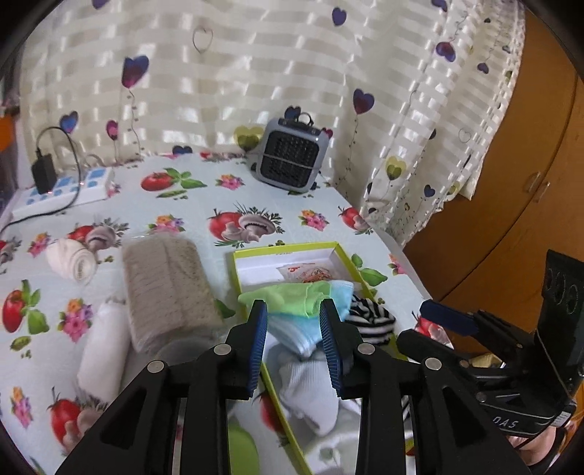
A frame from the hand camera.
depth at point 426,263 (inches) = 35.7
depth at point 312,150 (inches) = 14.6
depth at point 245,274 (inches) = 10.6
